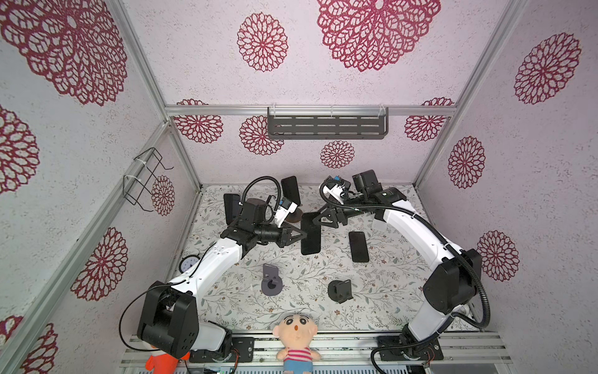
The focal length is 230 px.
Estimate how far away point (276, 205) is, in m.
0.707
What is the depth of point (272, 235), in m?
0.700
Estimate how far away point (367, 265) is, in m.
0.947
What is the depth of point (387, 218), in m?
0.594
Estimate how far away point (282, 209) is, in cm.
71.4
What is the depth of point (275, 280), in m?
0.846
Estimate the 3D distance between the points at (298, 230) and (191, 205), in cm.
74.6
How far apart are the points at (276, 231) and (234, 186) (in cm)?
63.1
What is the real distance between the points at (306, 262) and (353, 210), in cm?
37.0
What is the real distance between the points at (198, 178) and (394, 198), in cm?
102.5
